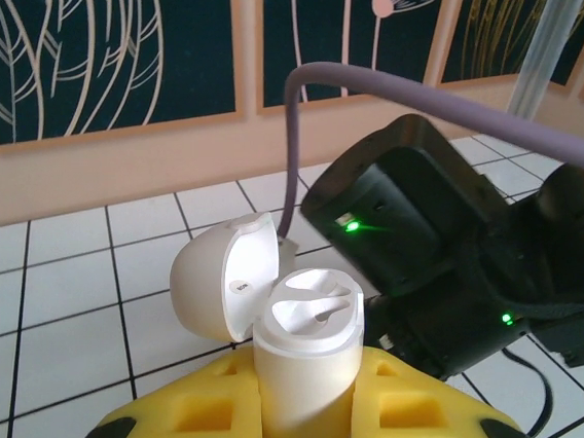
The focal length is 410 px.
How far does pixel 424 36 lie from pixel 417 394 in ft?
2.35

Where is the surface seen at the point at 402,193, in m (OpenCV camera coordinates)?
(0.046, -0.011, 0.170)

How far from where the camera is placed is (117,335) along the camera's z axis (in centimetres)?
41.9

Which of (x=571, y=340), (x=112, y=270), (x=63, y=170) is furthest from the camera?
(x=63, y=170)

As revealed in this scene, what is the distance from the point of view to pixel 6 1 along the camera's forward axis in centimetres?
42.9

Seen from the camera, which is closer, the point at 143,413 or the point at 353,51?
the point at 143,413

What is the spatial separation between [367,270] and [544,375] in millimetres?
330

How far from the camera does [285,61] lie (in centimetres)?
59.7

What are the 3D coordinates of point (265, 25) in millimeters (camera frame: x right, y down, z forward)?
(-36, -264, 556)

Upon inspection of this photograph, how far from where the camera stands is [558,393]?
1.260 feet

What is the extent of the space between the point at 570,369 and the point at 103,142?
614mm

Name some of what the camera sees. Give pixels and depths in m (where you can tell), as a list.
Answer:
- purple cable (379,80)
- white charging case (307,373): 0.070 m

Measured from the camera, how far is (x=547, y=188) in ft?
0.63

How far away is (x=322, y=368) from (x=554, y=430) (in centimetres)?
40.2

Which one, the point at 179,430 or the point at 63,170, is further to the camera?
the point at 63,170

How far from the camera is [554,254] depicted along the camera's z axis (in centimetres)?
16.9

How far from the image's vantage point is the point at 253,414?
6.5 cm

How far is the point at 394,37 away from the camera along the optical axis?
65.1 centimetres
